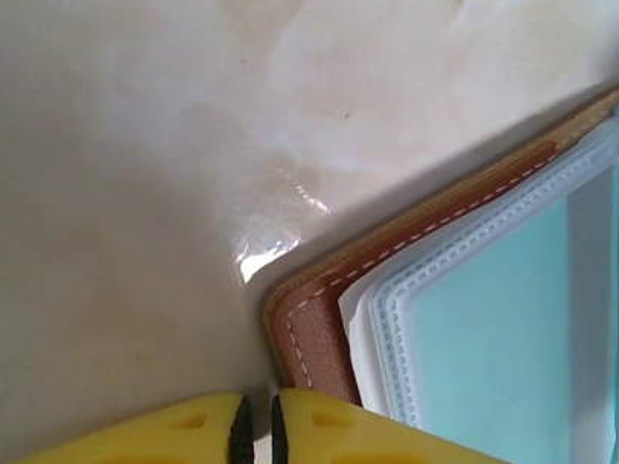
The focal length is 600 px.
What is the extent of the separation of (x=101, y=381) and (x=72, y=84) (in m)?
0.039

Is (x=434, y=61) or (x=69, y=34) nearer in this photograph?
(x=69, y=34)

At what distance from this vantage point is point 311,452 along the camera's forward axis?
0.071 meters

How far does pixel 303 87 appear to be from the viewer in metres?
0.079

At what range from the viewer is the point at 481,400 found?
10.8 cm

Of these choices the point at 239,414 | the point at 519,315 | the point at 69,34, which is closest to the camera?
the point at 69,34

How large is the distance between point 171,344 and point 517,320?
0.060 meters

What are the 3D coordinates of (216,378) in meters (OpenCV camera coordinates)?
(-0.014, 0.021, 0.088)

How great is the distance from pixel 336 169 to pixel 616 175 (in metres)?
0.055

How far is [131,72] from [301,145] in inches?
1.02

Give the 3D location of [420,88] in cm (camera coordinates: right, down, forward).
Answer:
(1.6, -2.1, 9.0)

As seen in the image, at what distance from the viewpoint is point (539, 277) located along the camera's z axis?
0.106 meters

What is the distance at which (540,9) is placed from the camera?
9.8 centimetres

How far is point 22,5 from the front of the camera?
57 mm

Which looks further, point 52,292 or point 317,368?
point 317,368

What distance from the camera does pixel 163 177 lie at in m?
0.072

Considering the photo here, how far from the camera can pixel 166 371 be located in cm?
8.3

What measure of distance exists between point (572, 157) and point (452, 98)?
0.079 ft

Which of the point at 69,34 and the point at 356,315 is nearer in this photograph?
the point at 69,34

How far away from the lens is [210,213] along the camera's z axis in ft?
0.255

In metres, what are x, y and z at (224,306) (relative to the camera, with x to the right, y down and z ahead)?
(-0.012, 0.010, 0.084)

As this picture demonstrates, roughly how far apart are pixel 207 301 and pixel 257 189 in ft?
0.056

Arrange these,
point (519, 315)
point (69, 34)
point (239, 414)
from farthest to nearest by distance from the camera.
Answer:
point (519, 315) → point (239, 414) → point (69, 34)
